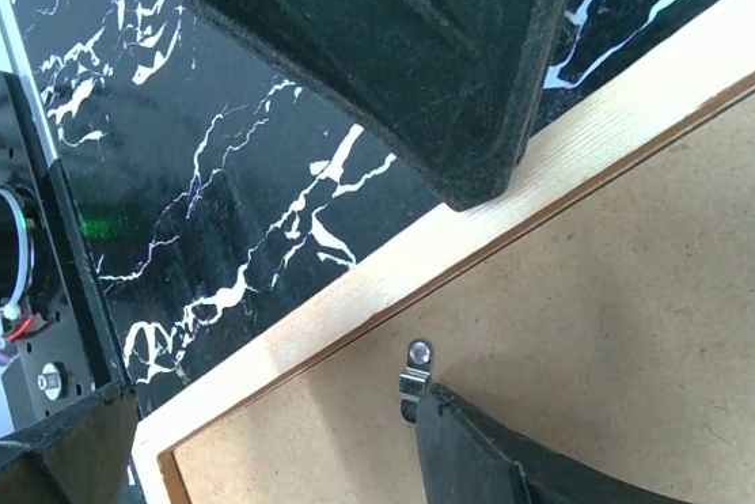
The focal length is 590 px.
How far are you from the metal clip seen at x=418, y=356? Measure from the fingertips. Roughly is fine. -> 4 cm.
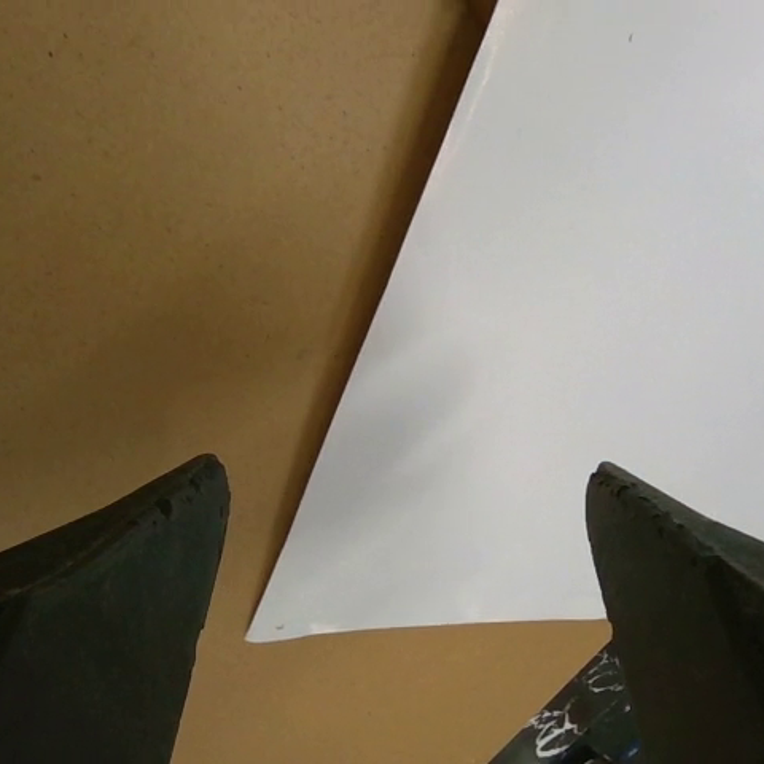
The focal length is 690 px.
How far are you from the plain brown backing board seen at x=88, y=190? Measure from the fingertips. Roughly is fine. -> 9 cm.
